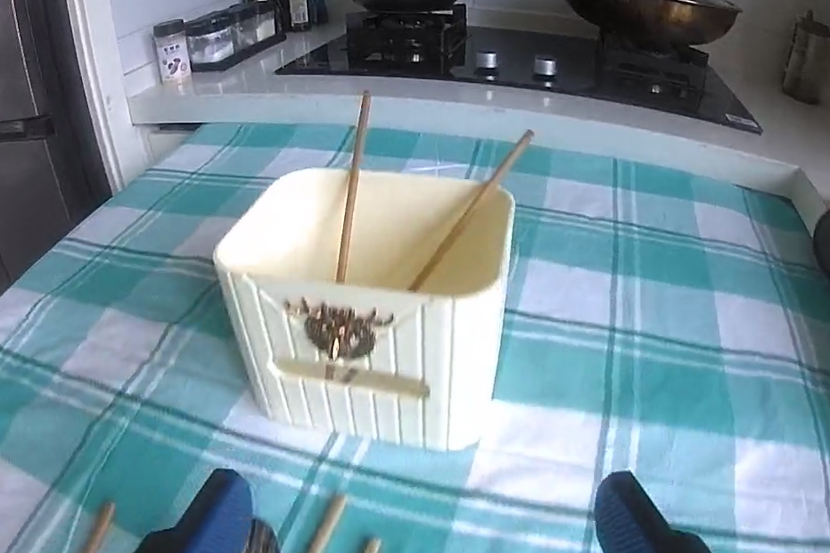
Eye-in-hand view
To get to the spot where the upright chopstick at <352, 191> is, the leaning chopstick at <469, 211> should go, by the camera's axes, 7.7 cm to the left, 1.8 cm up and 1.5 cm forward.
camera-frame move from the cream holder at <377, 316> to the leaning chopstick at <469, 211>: 5.3 cm to the right, 6.8 cm up and 7.2 cm forward
